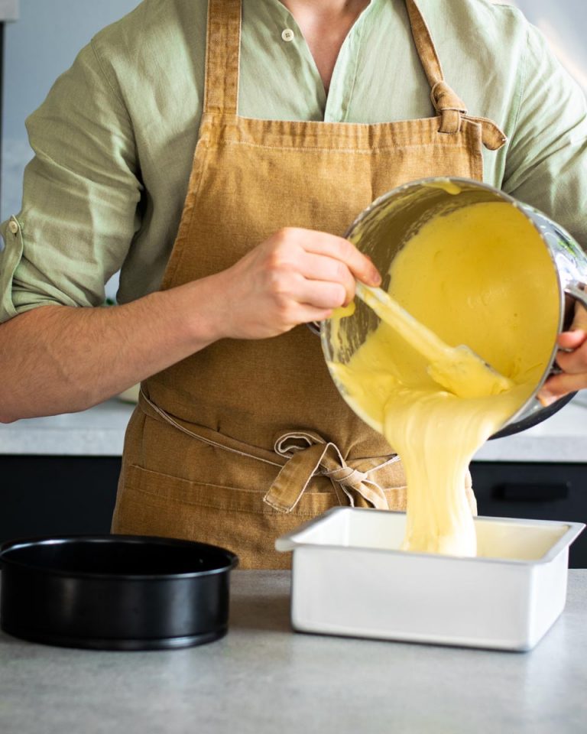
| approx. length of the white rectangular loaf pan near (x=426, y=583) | 0.22 m |
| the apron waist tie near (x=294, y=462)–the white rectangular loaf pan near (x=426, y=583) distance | 0.34 m |
